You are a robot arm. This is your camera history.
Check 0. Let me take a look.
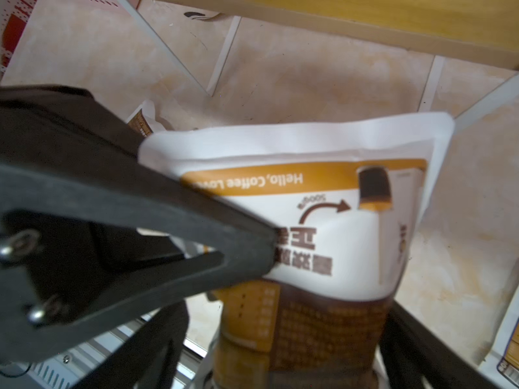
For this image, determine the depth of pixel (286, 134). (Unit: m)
Roughly 0.071 meters.

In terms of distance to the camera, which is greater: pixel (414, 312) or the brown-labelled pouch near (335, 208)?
Pixel (414, 312), it's more distant.

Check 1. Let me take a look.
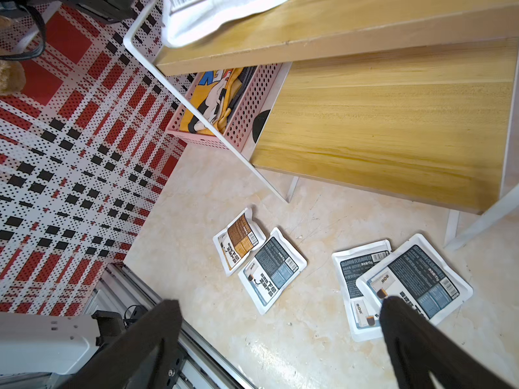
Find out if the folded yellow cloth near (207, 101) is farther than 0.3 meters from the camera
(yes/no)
Yes

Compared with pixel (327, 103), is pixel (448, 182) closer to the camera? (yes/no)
Yes

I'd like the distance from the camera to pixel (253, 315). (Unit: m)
Pixel (253, 315) sits about 0.425 meters away.

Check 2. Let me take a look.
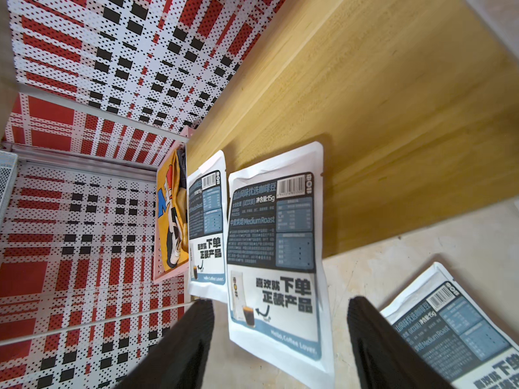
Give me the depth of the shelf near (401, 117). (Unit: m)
The camera is 0.105 meters from the shelf near (401, 117).

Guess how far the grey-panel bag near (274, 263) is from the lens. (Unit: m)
Its depth is about 0.143 meters.

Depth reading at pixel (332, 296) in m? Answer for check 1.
Approximately 0.367 meters.

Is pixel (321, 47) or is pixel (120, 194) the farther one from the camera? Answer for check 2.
Probably pixel (120, 194).

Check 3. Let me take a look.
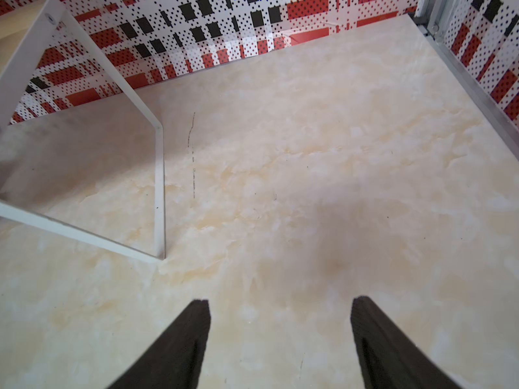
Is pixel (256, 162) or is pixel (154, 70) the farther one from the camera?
pixel (154, 70)

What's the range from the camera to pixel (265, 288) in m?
Roughly 0.211 meters.

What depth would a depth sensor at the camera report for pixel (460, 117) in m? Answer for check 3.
The depth is 0.234 meters.

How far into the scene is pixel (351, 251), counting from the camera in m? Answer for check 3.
Somewhere near 0.203 meters.

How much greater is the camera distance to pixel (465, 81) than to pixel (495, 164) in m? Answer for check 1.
Pixel (465, 81) sits 0.041 meters further back.

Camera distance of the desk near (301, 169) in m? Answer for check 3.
I'd estimate 0.259 meters.

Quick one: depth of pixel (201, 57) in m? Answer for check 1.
Close to 0.169 meters.

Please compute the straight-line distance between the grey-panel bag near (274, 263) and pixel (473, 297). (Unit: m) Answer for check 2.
Somewhere around 0.195 meters.

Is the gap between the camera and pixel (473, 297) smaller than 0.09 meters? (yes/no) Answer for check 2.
No

